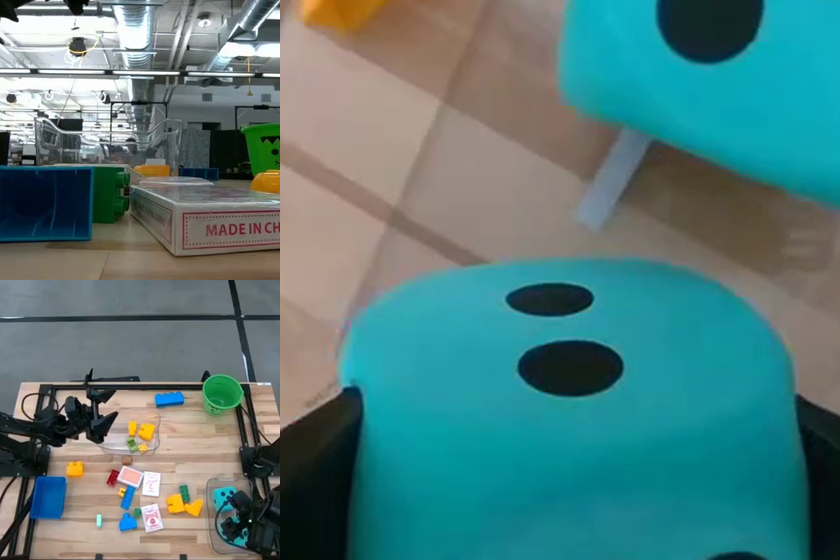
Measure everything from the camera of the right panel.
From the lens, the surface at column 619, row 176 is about 8 in away.
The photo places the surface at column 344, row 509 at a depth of 3 in.
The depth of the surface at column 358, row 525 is 3 in.
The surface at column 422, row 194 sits 8 in from the camera.
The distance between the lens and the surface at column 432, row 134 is 8 in.
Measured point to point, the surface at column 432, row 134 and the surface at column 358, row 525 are 6 in apart.
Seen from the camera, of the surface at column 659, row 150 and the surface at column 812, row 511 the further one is the surface at column 659, row 150.
